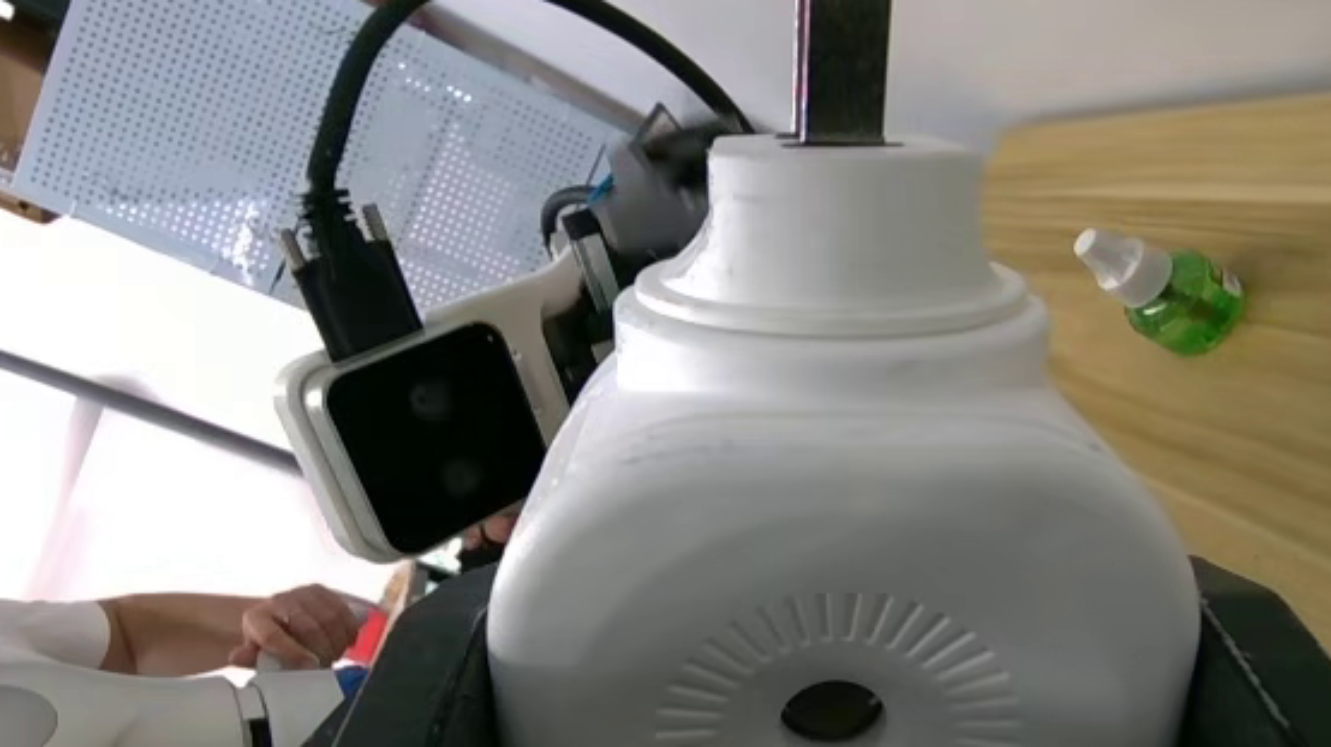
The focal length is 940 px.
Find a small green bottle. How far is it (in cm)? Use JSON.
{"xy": [1183, 299], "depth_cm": 42.2}
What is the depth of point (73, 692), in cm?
31.5
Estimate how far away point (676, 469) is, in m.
0.068
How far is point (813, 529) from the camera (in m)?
0.068
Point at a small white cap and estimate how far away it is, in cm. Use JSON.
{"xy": [1130, 267], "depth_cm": 41.8}
